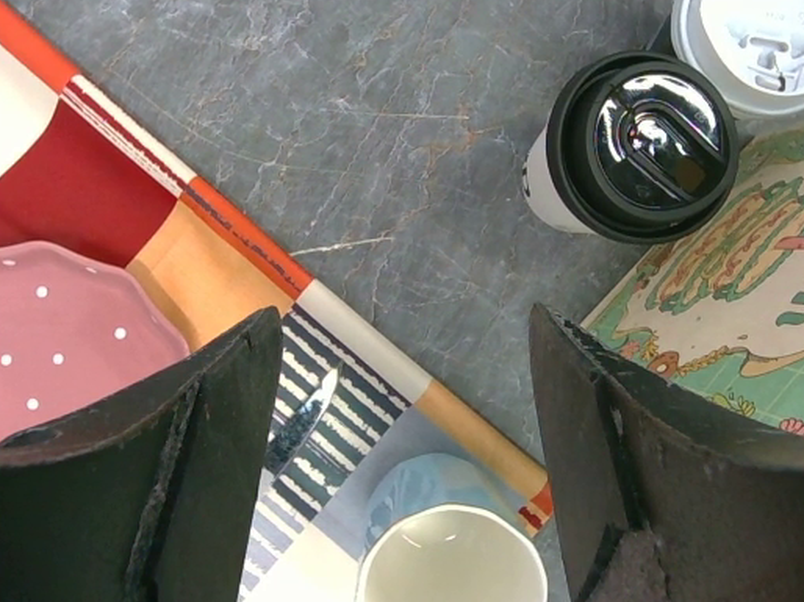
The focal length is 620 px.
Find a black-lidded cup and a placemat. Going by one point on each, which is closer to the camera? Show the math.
Black-lidded cup: pixel (632, 161), depth ≈ 26.3 cm
Placemat: pixel (24, 154), depth ≈ 36.6 cm
Compare the depths: 26.3 < 36.6
Answer: black-lidded cup
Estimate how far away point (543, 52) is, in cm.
39.2
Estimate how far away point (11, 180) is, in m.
0.36
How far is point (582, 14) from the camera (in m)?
0.40
